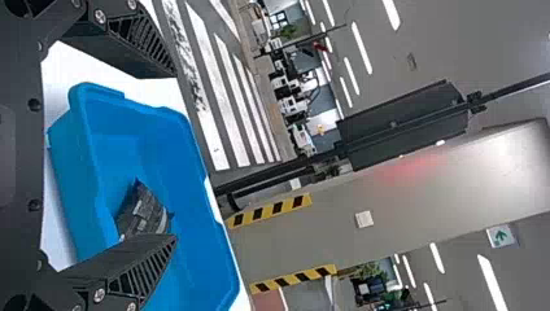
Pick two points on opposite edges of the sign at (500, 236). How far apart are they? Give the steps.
Physical span ≈ 24.7 cm
Edges: (489, 239), (513, 233)
Apparent span = √((513 − 489)² + (239 − 233)²) = 25 px
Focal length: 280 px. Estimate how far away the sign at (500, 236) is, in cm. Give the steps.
Depth = focal length × physical span ÷ apparent span = 280 × 24.7 ÷ 25 = 276.6 cm
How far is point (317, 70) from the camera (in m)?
9.45
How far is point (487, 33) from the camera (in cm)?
247.1
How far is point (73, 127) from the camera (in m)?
0.28
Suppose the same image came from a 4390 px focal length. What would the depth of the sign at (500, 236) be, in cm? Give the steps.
Depth = focal length × physical span ÷ apparent span = 4390 × 24.7 ÷ 25 = 4337.3 cm
